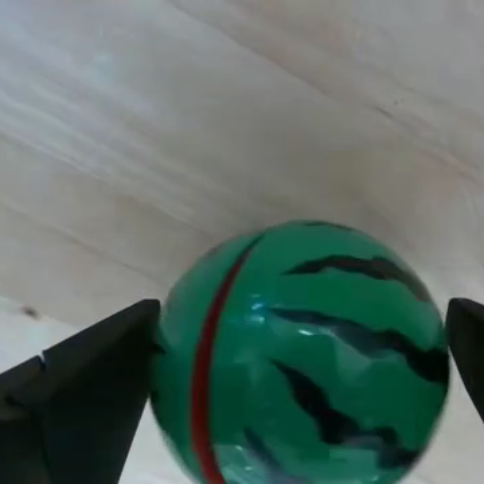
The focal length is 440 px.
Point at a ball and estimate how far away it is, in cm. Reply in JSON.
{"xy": [301, 365], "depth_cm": 7.8}
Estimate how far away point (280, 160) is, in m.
0.109
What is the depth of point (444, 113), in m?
0.104
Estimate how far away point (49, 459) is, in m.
0.062
